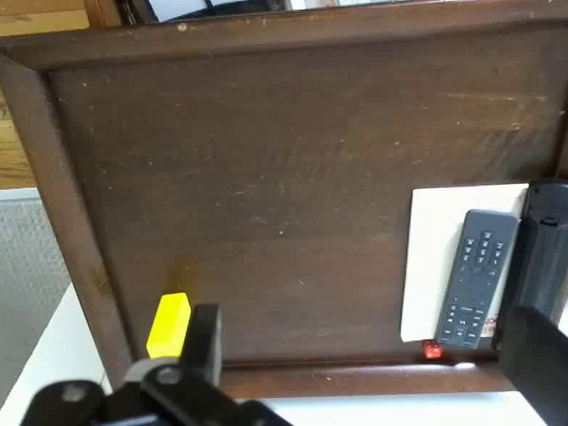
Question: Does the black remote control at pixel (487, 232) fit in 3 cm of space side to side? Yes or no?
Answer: no

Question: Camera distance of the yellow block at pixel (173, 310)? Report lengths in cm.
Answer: 57.4 cm

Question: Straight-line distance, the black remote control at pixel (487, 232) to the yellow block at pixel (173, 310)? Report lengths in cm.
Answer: 32.6 cm

